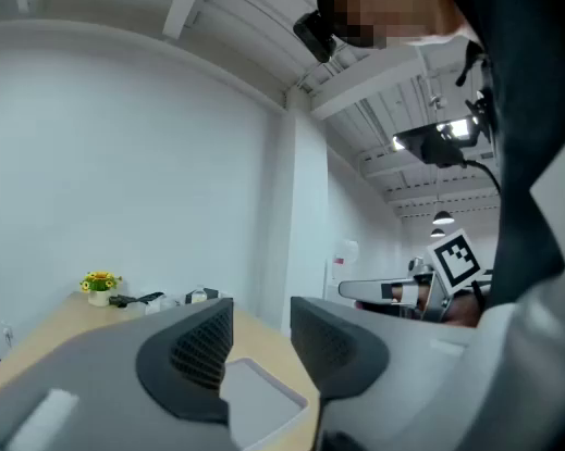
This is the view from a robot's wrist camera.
Q: Looking at this photo, what's the depth of the spot at pixel [146, 241], in centimetres?
A: 77
Q: How much distance separates the camera from the spot at pixel [290, 84], in centimetres?
A: 159
Q: Quick one: depth of the spot at pixel [415, 220], in centimetres?
A: 456
Q: What's the distance from my viewpoint to the spot at pixel [240, 221], in centimetres?
A: 123
Q: Of the spot at pixel [157, 184] and the spot at pixel [290, 292], which is a longer way from the camera?
A: spot at pixel [290, 292]
Q: please estimate depth for the spot at pixel [375, 272]
Answer in centimetres.
A: 351
